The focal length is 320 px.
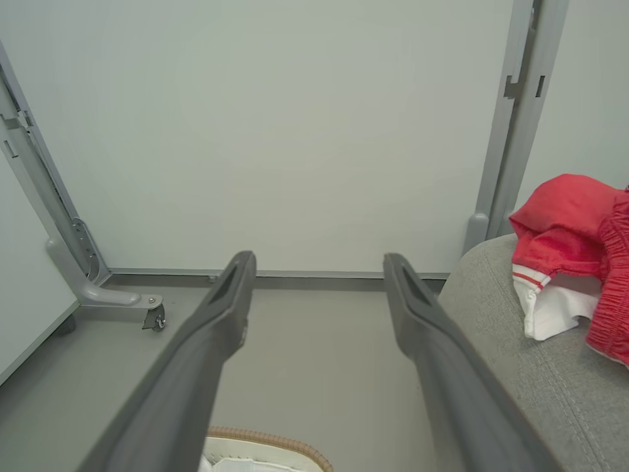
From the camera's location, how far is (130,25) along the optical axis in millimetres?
626

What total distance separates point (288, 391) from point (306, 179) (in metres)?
0.464

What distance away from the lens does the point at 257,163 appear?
733 mm

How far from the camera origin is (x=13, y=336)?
0.639 meters

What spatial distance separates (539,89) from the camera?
1.970ft

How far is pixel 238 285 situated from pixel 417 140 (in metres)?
0.657

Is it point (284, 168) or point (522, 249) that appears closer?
point (522, 249)

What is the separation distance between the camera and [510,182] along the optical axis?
686mm

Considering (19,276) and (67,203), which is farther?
(67,203)

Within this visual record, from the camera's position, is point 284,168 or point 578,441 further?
point 284,168

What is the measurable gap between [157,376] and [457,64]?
69.8 cm

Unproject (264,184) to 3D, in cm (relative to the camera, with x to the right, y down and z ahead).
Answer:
(-11.7, -12.1, 75.5)

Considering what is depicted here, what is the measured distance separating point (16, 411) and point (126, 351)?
0.246m

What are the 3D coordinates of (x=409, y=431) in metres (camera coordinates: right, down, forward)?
(0.173, 0.354, 0.552)

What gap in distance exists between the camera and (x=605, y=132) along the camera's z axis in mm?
614

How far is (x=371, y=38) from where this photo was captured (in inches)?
23.41

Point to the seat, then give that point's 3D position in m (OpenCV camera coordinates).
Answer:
(517,367), at (0.191, 0.123, 0.289)

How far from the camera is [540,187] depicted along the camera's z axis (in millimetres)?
369
